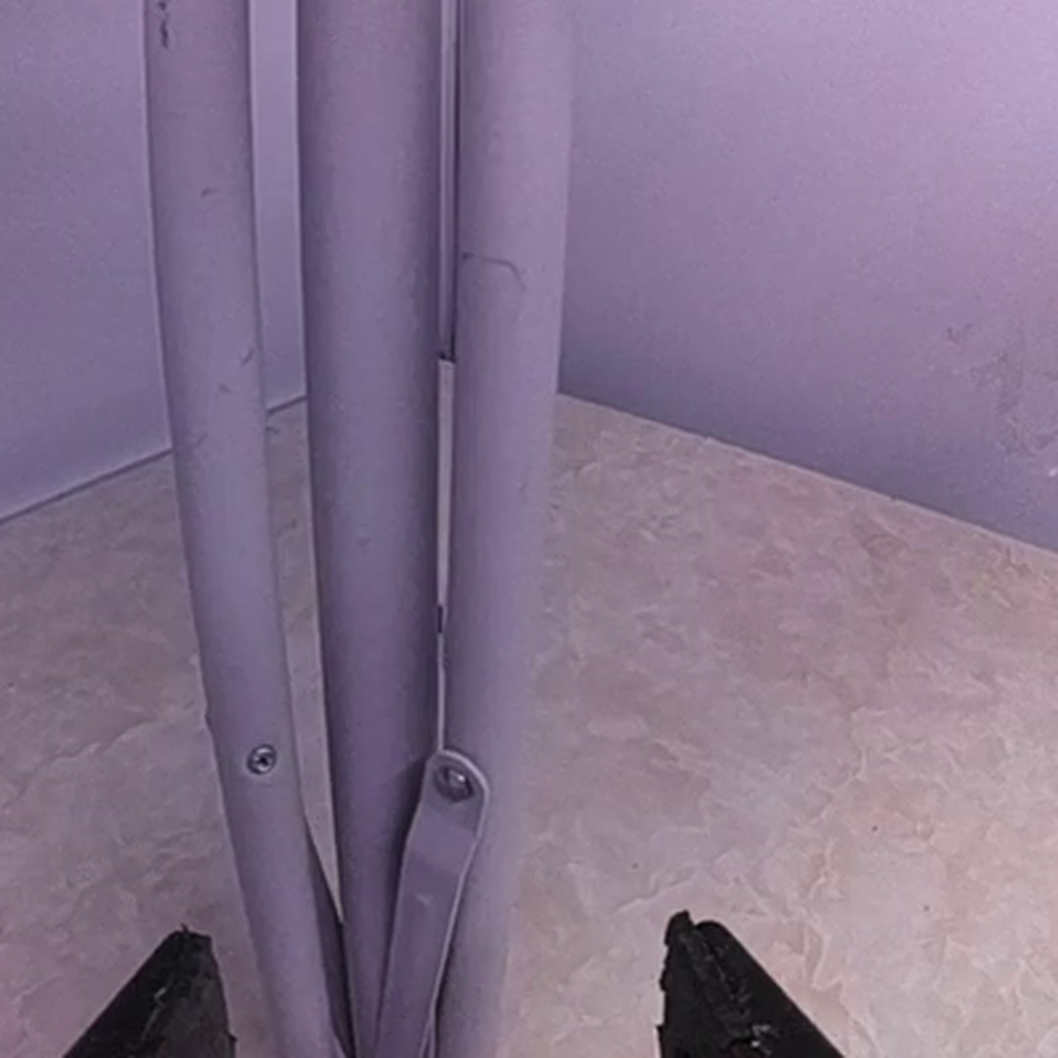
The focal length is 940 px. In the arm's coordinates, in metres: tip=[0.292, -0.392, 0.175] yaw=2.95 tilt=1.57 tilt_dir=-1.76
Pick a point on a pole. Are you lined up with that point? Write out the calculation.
Pole: at (232, 636)
Spot straight below the gripper: below the image
Gap right in the image ≈ -0.022 m
Gap up in the image ≈ 0.019 m
Image right, in the arm's axes = (cos(yaw), sin(yaw)) = (cos(2.95), sin(2.95)) = (-0.982, 0.190)
Image up, in the arm's axes = (-sin(yaw), cos(yaw)) = (-0.190, -0.982)
Move = gap right × image right + gap up × image up = -0.022 × (-0.982, 0.190) + 0.019 × (-0.190, -0.982) = (0.018, -0.023) m
New position = tip + move = (0.292, -0.392) + (0.018, -0.023) = (0.310, -0.415) m
Distance to move = √(0.018² + (-0.023)²) = 0.029 m
Lined up (within 0.02 m)? 0.029 ≥ 0.02, so no
